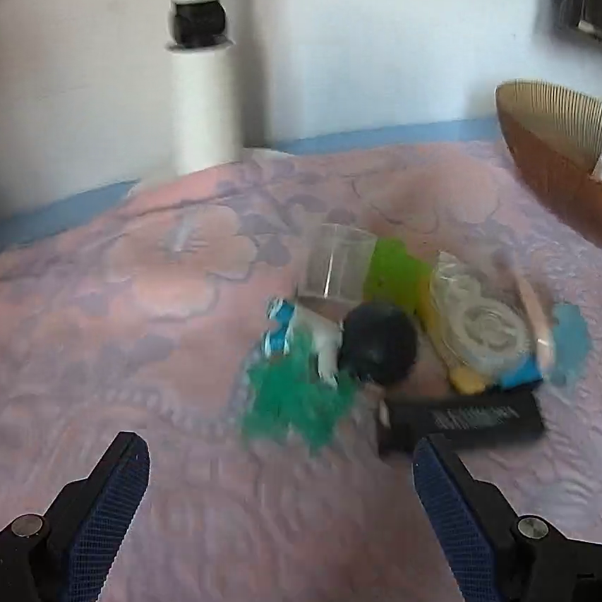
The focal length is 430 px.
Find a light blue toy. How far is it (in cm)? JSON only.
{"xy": [569, 341], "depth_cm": 18.9}
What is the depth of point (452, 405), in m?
0.180
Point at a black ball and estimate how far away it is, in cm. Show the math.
Pixel: (380, 342)
Endpoints: (342, 338), (417, 347)
Size in the image = √((417 - 342)² + (347 - 338)²) = 76 px
True size ≈ 3.3 cm
Distance = focal length × true size / size in the image = 430 × 3.3 / 76 = 18.7 cm
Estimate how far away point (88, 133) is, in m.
0.302
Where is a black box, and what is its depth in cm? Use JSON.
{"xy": [463, 422], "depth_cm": 17.4}
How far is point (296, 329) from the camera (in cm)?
18.8
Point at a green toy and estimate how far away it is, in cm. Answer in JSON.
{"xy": [293, 401], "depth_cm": 18.2}
